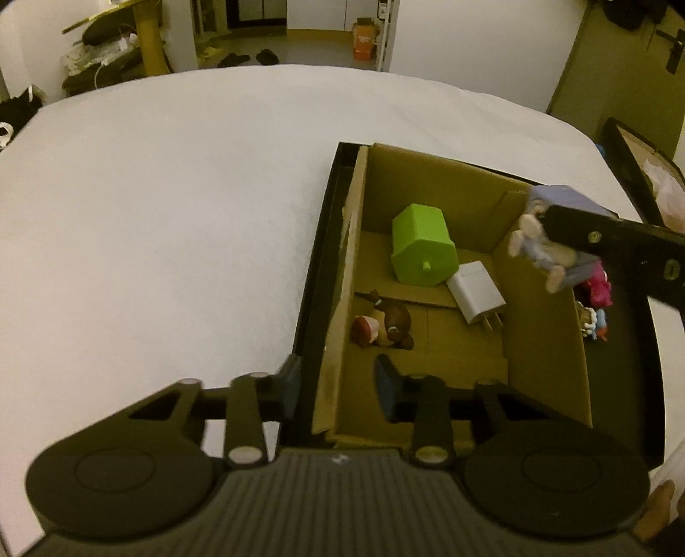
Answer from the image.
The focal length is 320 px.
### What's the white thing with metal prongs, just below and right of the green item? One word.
Charger

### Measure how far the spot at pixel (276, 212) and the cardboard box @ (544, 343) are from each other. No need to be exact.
26 centimetres.

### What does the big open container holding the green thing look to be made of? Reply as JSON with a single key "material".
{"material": "cardboard"}

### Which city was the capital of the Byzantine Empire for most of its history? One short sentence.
Constantinople was its capital for most of its history.

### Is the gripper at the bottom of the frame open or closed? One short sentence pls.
The gripper is open.

